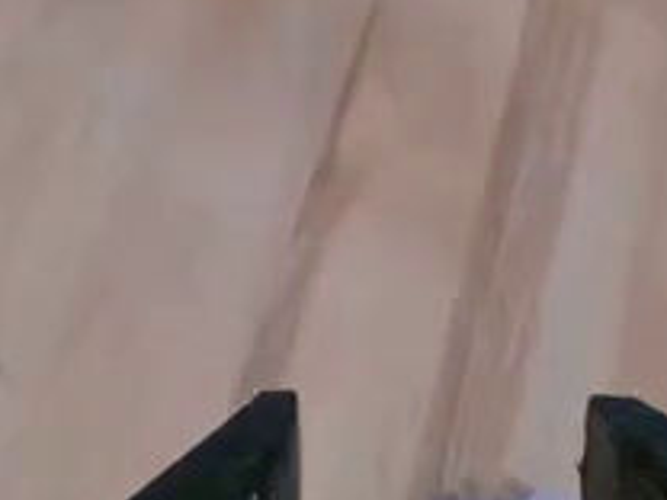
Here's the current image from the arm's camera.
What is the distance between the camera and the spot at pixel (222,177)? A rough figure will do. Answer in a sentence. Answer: The depth is 0.28 meters.
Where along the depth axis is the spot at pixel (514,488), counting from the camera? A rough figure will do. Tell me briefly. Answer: About 0.25 meters from the camera.
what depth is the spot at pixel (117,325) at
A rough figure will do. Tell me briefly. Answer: 0.26 meters.
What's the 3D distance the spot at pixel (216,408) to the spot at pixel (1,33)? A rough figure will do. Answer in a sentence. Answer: I'd say 0.13 meters.
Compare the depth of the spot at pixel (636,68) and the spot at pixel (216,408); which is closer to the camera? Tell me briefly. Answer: the spot at pixel (216,408)
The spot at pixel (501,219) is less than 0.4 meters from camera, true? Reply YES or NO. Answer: YES
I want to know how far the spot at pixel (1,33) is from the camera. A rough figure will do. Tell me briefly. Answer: Estimated at 0.30 meters.
